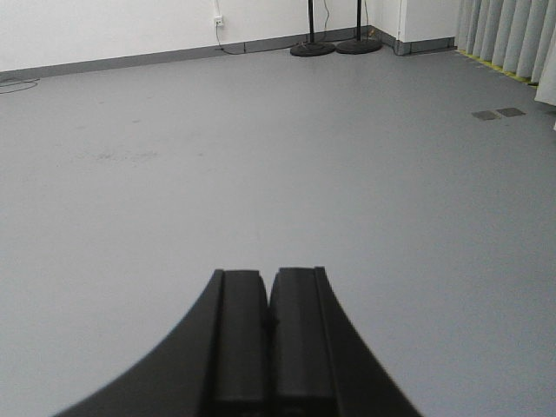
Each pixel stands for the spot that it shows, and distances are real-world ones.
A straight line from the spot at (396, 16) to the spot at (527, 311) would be 273 cm long.
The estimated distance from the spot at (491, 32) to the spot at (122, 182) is 246 cm.
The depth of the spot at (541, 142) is 195 cm.
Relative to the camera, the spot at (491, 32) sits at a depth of 279 cm.
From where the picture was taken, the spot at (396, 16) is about 332 cm away.
